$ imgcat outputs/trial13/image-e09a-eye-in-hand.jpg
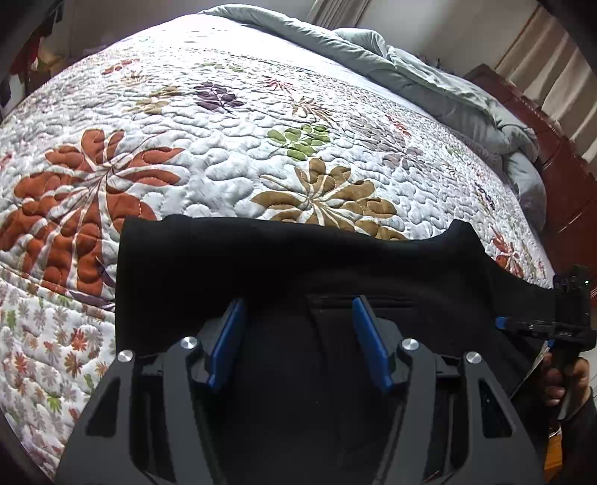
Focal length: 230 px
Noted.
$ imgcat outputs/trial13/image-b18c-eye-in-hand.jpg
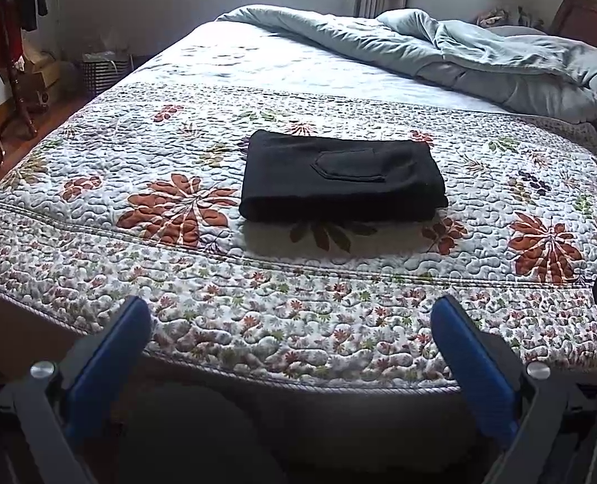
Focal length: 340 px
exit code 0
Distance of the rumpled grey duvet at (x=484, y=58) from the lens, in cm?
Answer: The rumpled grey duvet at (x=484, y=58) sits about 93.6 cm away.
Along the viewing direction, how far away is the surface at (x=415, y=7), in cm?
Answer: Estimated at 173.4 cm.
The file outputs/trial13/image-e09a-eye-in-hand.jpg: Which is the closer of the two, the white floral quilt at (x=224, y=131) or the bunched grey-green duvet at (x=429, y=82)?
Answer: The closer one is the white floral quilt.
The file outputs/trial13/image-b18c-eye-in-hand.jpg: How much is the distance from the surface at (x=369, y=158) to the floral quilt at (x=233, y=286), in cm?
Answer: Looks like 30.8 cm.
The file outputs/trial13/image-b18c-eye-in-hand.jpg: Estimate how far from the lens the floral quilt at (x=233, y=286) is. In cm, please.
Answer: Around 41.6 cm.
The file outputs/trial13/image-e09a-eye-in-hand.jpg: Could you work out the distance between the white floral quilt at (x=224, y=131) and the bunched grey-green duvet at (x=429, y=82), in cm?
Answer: Somewhere around 92.4 cm.
